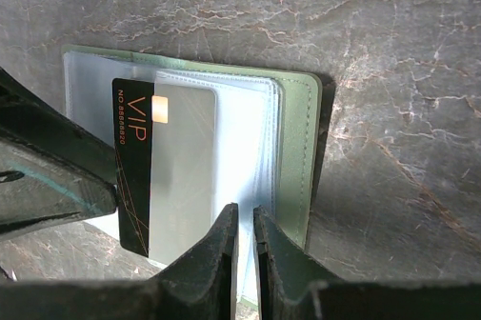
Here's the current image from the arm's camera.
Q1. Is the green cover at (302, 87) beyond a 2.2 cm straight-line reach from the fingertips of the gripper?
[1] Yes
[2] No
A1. 1

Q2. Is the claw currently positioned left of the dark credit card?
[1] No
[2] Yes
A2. 1

